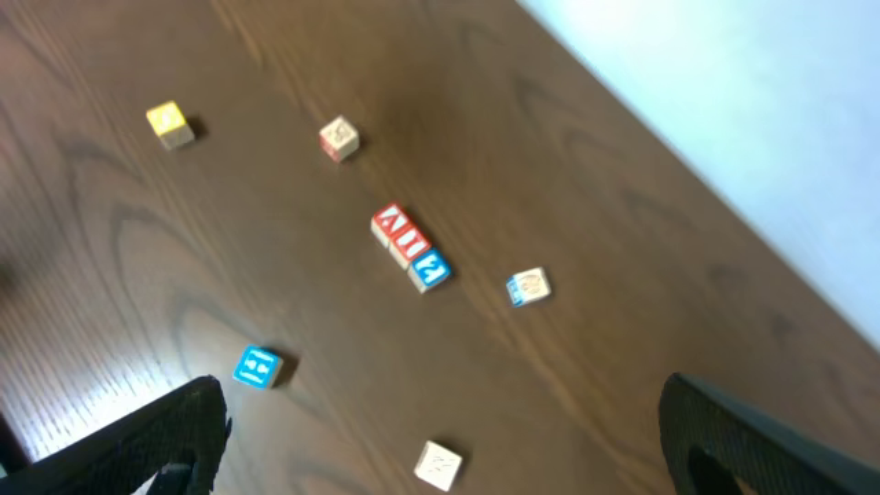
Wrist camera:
How far left or right of the fingertips is the red-white block at (x=389, y=222) (metres)? Close to 0.049 m left.
Does the TCP fall short of the white block at (x=437, y=465) after 0.1 m along its heading? Yes or no? Yes.
What's the distance from my viewpoint to the red-white block at (x=389, y=222) (metres)? It's roughly 0.454 m from the lens.
